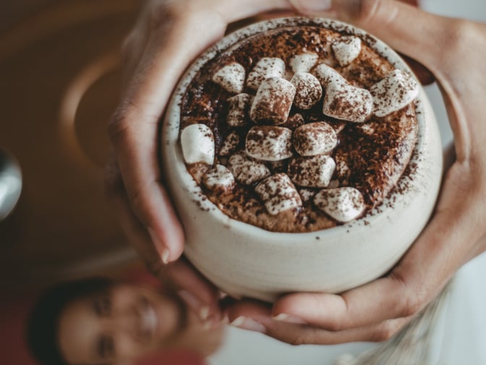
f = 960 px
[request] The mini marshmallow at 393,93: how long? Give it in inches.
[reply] 0.8 inches
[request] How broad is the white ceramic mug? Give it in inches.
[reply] 3.9 inches
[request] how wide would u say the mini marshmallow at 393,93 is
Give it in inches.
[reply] 0.5 inches
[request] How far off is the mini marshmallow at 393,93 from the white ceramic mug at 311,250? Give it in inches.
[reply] 2.6 inches
